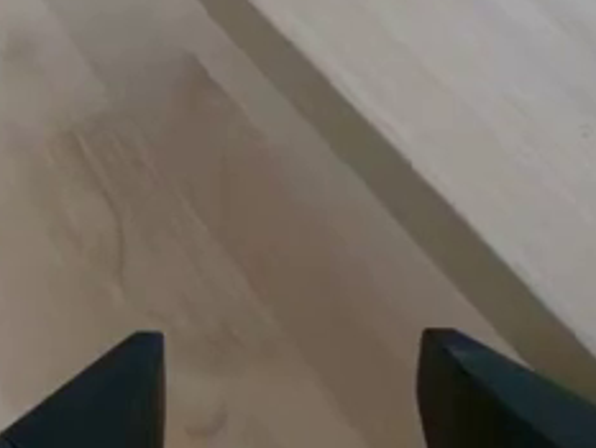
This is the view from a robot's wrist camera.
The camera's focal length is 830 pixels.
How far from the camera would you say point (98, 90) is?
~0.355 m
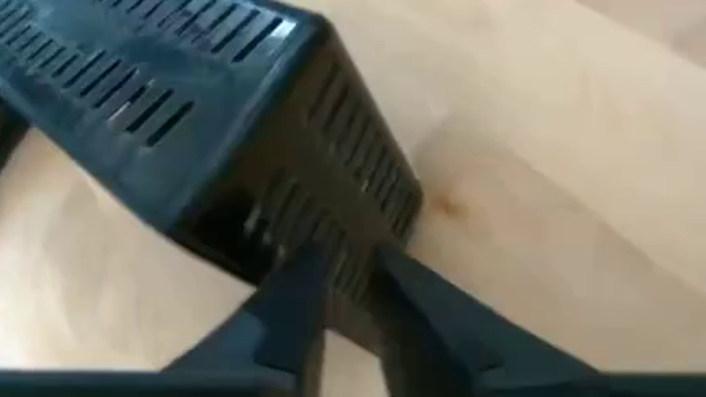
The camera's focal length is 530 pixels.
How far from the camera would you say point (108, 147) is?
~0.091 m
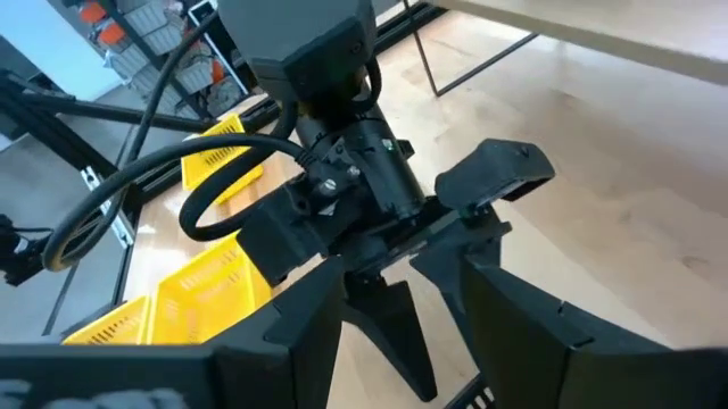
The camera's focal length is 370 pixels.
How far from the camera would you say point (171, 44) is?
~2.266 m
